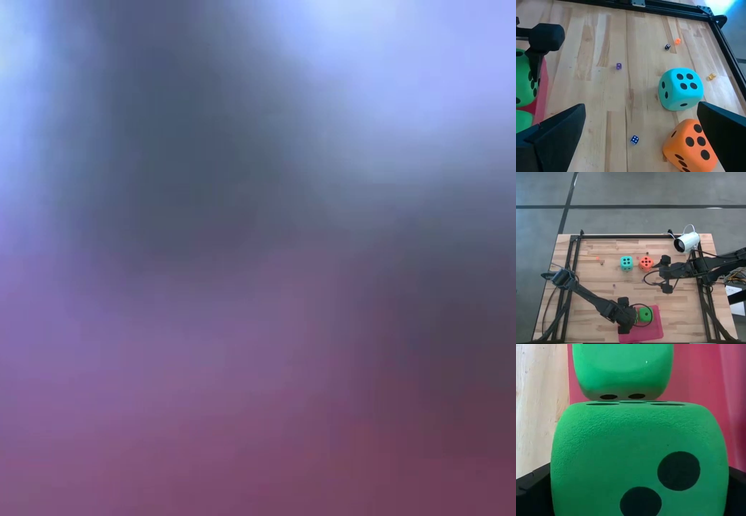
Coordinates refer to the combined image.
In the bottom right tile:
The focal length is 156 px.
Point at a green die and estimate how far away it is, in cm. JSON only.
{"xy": [638, 458], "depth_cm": 6.2}
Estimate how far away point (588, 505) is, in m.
0.065
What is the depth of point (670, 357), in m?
0.114
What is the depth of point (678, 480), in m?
0.064
